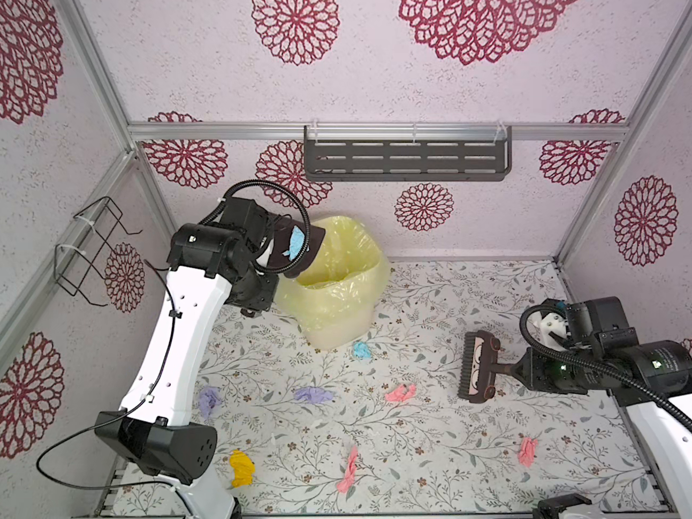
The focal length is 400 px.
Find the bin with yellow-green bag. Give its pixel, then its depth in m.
(336, 297), 0.812 m
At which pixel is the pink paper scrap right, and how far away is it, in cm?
(527, 446), 86.4 cm
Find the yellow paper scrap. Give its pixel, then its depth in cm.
(244, 468), 83.4 cm
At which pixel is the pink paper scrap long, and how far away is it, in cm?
(344, 486), 81.4 cm
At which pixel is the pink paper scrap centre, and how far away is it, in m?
(403, 392), 0.946 m
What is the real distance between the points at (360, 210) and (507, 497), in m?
0.797
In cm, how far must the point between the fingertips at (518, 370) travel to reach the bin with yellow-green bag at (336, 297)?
36.9
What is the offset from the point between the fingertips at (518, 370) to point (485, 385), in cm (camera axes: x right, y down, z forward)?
-3.2, 4.5, 8.3
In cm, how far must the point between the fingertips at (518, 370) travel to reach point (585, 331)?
19.9
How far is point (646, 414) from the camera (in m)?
0.436
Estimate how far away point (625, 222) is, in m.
1.008
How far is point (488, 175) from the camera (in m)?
0.948
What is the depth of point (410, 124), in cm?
94.3
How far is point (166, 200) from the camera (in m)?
1.099
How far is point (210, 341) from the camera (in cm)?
104.7
